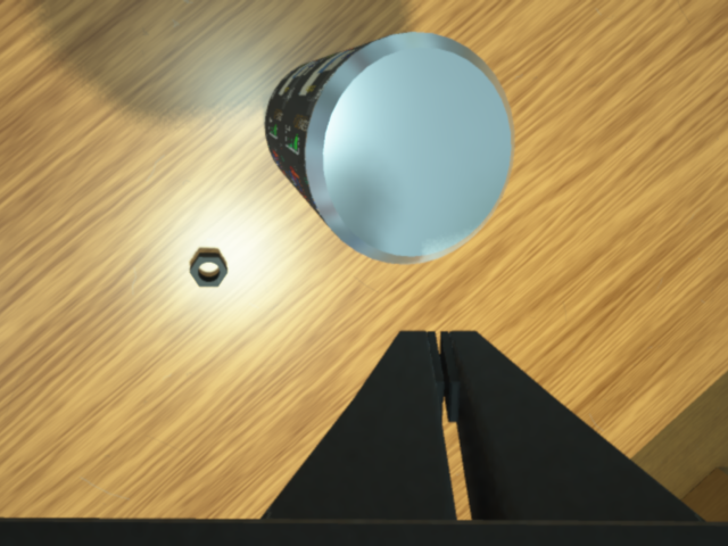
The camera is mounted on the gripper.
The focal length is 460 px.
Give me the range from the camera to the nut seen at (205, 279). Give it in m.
roughly 0.243 m
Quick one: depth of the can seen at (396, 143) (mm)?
roughly 127 mm
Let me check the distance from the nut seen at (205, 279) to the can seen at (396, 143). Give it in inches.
roughly 6.0 in
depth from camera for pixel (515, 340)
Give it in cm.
roughly 32.7 cm
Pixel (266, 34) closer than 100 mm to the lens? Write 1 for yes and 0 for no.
0
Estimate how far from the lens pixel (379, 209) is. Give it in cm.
roughly 13.2 cm
